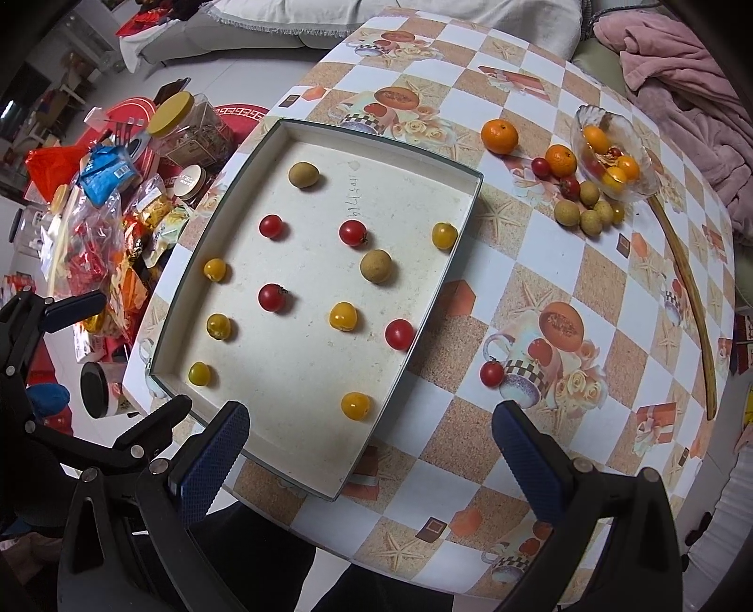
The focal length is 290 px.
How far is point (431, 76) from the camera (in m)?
0.260
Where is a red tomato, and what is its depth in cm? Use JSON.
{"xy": [398, 334], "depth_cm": 21.3}
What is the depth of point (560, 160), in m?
0.209
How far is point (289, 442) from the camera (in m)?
0.230
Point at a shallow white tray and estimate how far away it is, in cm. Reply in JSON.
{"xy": [286, 366], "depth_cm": 23.6}
